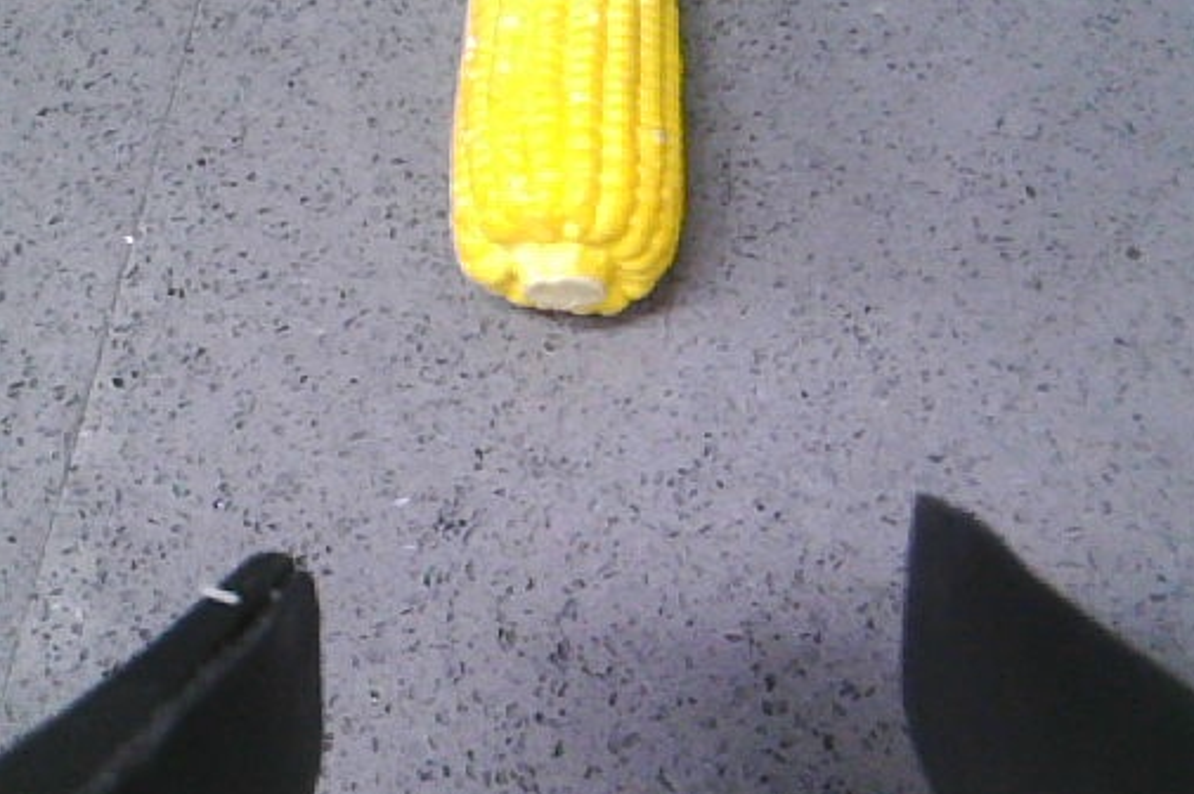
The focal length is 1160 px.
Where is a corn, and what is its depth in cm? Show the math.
Position in the image: (568, 161)
Edges: (464, 42), (677, 42)
Size in the image = 677 - 464 = 213 px
Physical size: about 4.8 cm
Depth = focal length * physical size / size in the image = 1160 * 4.8 / 213 = 26.1 cm
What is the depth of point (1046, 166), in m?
0.289
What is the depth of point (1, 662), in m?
0.234
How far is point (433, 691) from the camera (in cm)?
23.1
